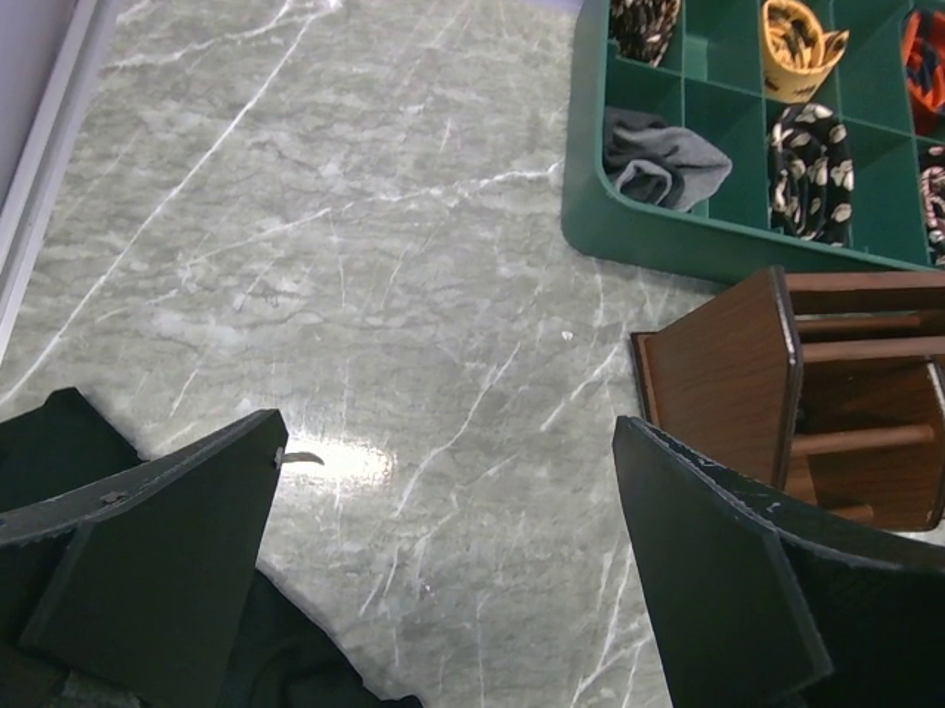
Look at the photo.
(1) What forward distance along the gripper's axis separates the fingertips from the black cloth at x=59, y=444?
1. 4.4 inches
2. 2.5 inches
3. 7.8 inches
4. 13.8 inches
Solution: 2
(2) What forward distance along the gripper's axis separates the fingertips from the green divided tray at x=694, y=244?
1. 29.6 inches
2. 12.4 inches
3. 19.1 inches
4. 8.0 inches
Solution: 4
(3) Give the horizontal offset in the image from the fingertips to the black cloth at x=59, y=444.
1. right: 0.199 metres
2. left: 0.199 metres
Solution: 2
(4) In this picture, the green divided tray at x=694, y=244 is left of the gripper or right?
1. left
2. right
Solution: 2
